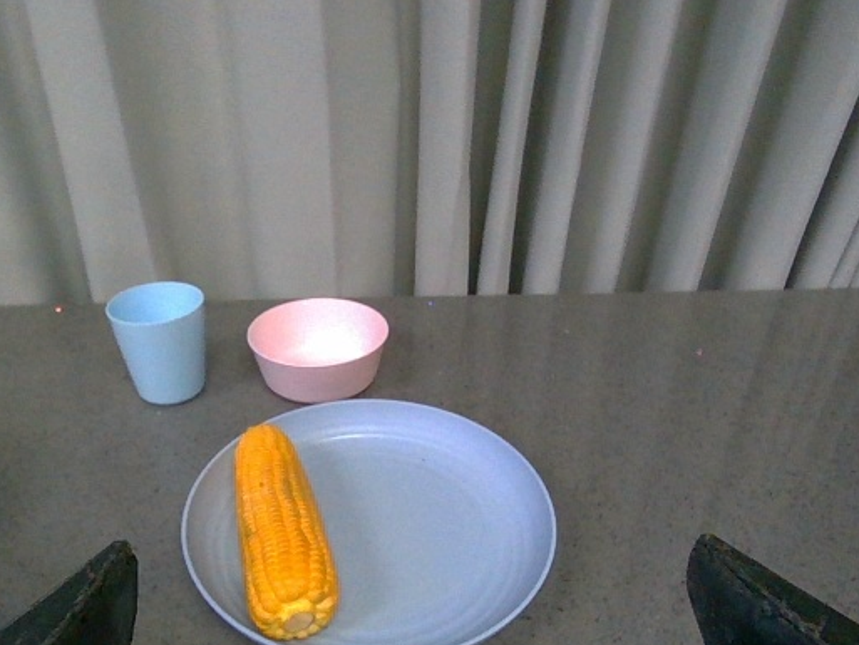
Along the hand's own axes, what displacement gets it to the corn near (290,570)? 4.2 cm to the left, 17.2 cm down and 17.5 cm forward
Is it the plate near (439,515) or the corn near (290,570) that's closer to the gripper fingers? the corn
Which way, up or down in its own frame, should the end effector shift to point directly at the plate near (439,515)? down
